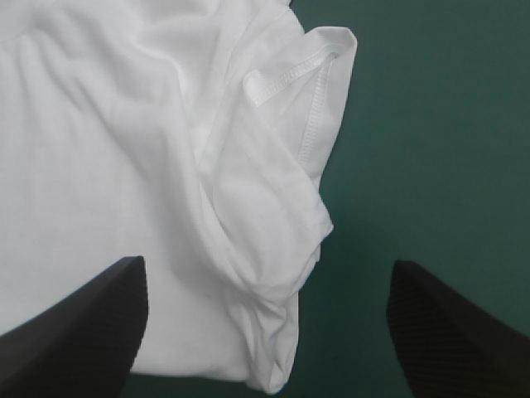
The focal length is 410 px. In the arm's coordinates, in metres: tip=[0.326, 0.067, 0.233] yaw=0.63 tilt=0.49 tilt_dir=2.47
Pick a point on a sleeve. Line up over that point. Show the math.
Sleeve: pixel (310, 74)
Going straight down, the gripper lands at: (294, 255)
Offset right in the picture ≈ 0.009 m
Offset up in the picture ≈ 0.115 m
Picture right, in the arm's axes = (cos(yaw), sin(yaw)) = (cos(0.63), sin(0.63)) = (0.808, 0.589)
Picture up, in the arm's axes = (-sin(yaw), cos(yaw)) = (-0.589, 0.808)
Move = offset right · picture right + offset up · picture up = 0.009 · (0.808, 0.589) + 0.115 · (-0.589, 0.808) = (-0.060, 0.098) m
Goal = tip + move = (0.326, 0.067) + (-0.060, 0.098) = (0.266, 0.165) m
Length of the move = √((-0.060)² + 0.098²) = 0.115 m
Lined up before the move (within 0.02 m)? 0.115 ≥ 0.02, so no
